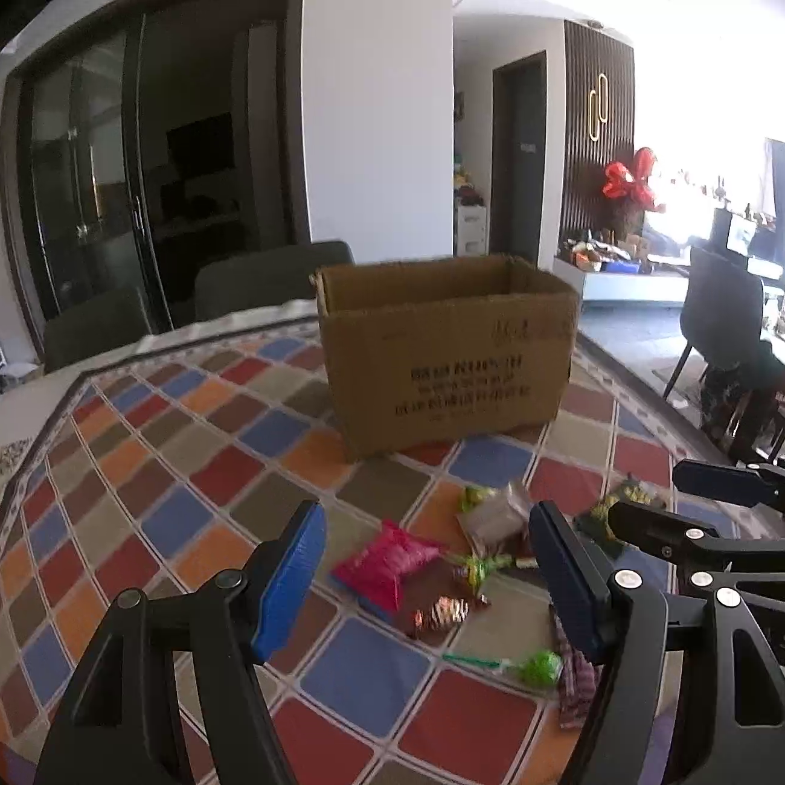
<question>If the arm's fingers were set just wide enough for the pale pouch, would they be too narrow for the open cardboard box at (443, 357)?</question>
<answer>Yes.</answer>
<question>If the robot pushed the pink packet at (386, 564) sideways toward the green lollipop, would it push to the left or right, as seen by the camera?</question>
<answer>Right.</answer>
<question>Measuring sideways from the green lollipop, which edge of the frame, left or right, could a ruler reach only in the longest distance?</question>
<answer>Left.</answer>
